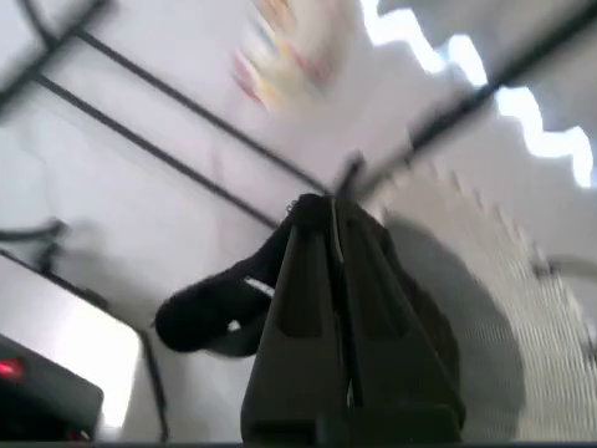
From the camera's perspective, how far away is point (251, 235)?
0.931 m

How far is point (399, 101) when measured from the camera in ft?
3.661

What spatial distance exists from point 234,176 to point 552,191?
0.917 metres

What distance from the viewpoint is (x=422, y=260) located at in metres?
0.767

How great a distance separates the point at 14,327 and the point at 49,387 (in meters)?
0.096

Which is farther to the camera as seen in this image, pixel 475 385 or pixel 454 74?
pixel 454 74

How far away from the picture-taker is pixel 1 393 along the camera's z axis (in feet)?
1.745

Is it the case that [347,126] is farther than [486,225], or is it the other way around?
[347,126]

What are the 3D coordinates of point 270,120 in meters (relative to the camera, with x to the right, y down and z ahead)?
(-0.069, -0.260, 1.008)

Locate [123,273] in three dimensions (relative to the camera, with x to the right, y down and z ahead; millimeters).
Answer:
(-365, 102, 838)

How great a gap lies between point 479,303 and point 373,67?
700mm

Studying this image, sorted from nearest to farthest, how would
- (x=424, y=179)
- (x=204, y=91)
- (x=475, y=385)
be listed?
(x=424, y=179) < (x=475, y=385) < (x=204, y=91)

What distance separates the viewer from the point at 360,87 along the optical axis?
1090 millimetres

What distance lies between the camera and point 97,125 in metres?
0.888

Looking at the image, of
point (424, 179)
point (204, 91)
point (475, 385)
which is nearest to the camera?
point (424, 179)

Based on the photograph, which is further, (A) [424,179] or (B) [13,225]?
(B) [13,225]

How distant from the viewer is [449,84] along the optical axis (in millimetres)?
1167

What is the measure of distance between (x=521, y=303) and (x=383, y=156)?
0.539 meters

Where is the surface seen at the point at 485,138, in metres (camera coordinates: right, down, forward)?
(0.535, -0.244, 1.157)

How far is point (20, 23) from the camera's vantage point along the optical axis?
890 mm

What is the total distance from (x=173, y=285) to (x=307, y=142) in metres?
0.474

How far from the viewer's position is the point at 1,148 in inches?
32.49

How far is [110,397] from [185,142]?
0.576 m
